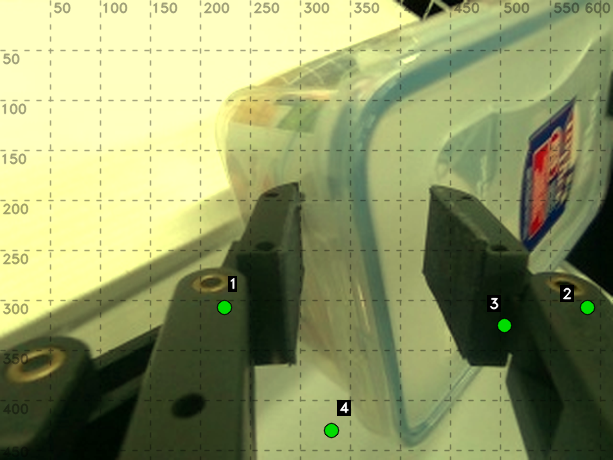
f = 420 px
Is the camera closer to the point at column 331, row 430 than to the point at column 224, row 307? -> No
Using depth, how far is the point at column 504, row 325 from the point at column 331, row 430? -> 26.9 cm
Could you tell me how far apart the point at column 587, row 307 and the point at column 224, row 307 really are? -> 6.0 cm
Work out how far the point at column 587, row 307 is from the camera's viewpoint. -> 6.6 cm
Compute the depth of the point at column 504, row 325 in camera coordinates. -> 8.0 cm
